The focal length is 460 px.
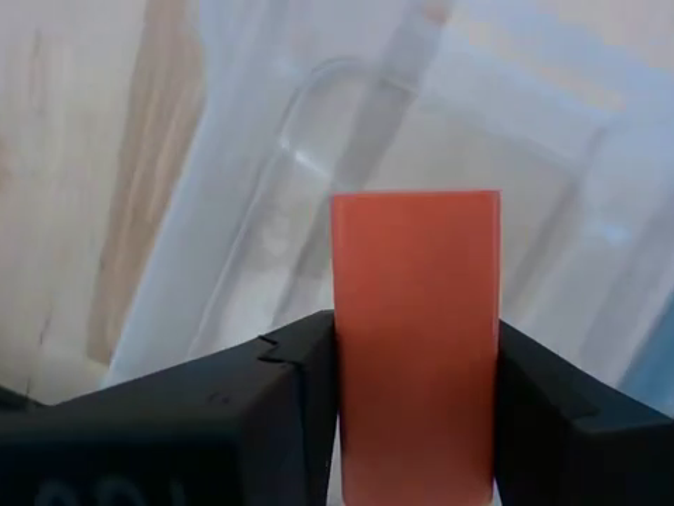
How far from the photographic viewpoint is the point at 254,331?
0.216m

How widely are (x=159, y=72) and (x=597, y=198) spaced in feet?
0.634

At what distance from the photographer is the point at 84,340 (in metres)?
0.231

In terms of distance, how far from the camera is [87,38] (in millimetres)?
194

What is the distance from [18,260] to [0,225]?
0.70 inches

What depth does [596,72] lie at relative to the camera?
17.6 centimetres

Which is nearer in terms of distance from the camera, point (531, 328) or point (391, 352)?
point (391, 352)

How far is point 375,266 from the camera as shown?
8.5 cm

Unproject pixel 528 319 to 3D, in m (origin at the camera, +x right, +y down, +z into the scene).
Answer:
(0.088, 0.031, 0.204)

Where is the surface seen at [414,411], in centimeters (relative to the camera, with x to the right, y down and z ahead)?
(1.5, 3.0, 8.6)

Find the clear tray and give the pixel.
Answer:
(371,183)

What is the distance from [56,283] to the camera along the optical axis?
22.5cm

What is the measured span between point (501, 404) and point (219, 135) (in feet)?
0.534

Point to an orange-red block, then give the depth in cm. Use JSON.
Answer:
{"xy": [414, 294], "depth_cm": 8.4}

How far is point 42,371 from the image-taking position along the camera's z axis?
9.38 inches

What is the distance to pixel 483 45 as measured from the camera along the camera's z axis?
178mm

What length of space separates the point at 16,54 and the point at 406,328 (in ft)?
0.696

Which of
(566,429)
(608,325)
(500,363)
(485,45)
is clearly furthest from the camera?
(608,325)

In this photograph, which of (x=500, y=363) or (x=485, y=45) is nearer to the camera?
(x=500, y=363)
